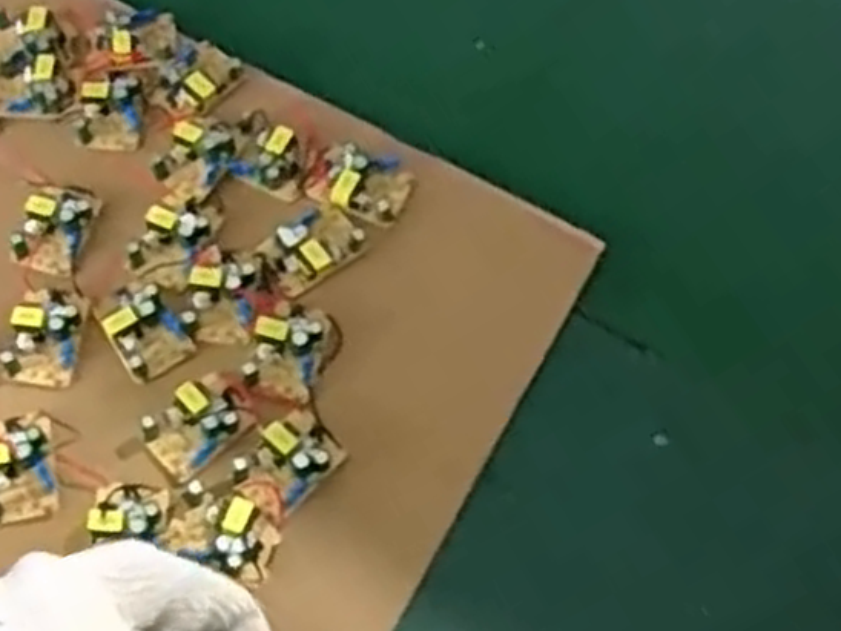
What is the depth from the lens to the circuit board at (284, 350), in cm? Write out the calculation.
Edge pixels: (306, 308), (274, 398)
Real size parallel to the image plane ≈ 4.8 cm
Size in the image = √((306 − 274)² + (398 − 308)²) = 96 px
Focal length ≈ 1180 px
Distance from the camera = focal length × real size / size in the image = 1180 × 4.8 / 96 = 59.0 cm
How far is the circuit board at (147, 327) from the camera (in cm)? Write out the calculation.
Edge pixels: (120, 290), (172, 370)
Real size parallel to the image plane ≈ 4.8 cm
Size in the image = √((172 − 120)² + (370 − 290)²) = 95 px
Distance from the camera = focal length × real size / size in the image = 1180 × 4.8 / 95 = 59.6 cm
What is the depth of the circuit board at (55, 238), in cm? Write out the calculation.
Edge pixels: (73, 186), (38, 273)
Real size parallel to the image plane ≈ 5.0 cm
Size in the image = √((73 − 38)² + (273 − 186)²) = 94 px
Distance from the camera = focal length × real size / size in the image = 1180 × 5.0 / 94 = 62.8 cm
